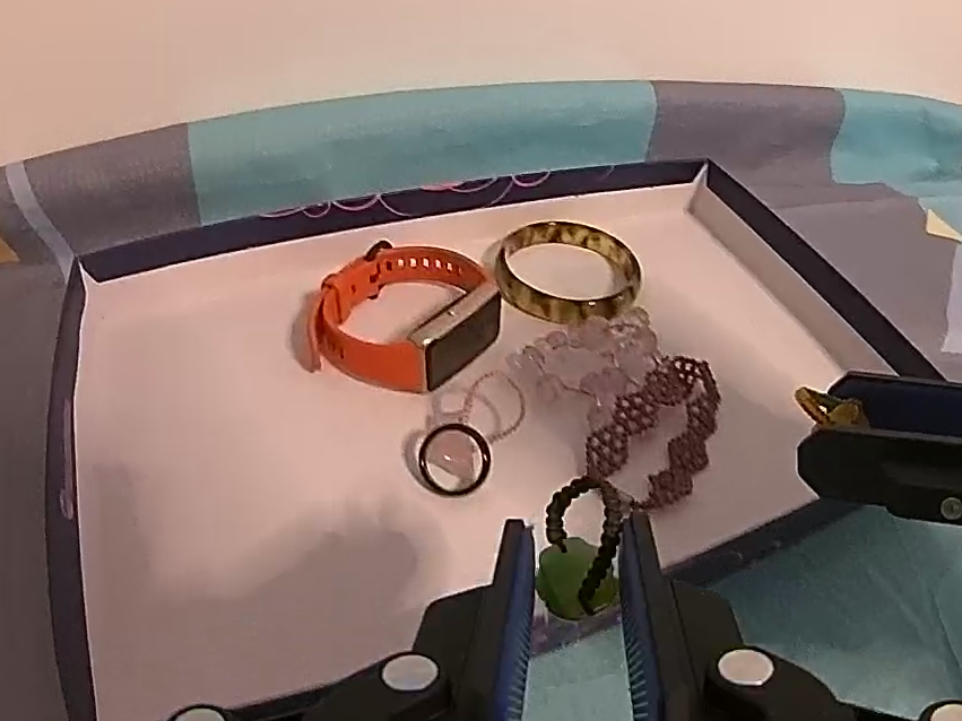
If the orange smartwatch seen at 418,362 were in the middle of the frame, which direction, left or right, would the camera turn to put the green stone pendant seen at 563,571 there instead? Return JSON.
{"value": "right"}
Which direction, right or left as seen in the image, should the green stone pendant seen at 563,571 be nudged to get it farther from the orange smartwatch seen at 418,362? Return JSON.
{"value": "right"}
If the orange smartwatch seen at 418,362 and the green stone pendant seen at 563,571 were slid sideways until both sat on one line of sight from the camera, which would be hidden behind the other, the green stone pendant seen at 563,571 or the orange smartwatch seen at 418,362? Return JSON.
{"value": "the orange smartwatch"}
